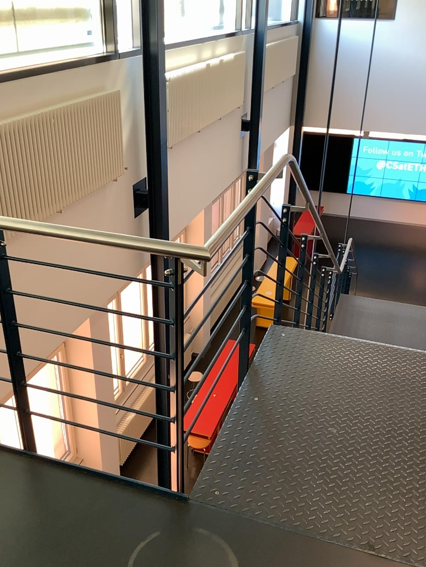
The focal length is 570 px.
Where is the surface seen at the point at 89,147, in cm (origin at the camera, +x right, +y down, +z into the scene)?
(-101, -112, 469)

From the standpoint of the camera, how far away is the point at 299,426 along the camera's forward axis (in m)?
2.39

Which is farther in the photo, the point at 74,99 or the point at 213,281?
the point at 74,99

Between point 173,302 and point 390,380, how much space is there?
1359 millimetres

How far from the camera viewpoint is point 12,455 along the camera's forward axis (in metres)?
2.21

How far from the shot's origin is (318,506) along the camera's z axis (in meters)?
2.01

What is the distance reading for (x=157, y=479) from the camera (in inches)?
82.4

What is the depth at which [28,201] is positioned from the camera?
3907 millimetres

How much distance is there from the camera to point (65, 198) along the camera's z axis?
14.4 feet

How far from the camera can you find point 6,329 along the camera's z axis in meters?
2.12

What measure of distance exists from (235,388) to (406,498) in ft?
2.78

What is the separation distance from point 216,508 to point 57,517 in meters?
0.54

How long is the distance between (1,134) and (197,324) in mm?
2334

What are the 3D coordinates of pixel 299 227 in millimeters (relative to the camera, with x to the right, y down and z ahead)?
(583, -376, 3851)

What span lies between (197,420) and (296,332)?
3.32ft

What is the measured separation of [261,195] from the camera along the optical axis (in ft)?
8.50

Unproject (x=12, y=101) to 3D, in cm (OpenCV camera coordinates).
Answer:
(-132, -120, 374)

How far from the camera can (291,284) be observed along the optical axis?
456cm

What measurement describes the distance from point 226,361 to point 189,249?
3.14 ft
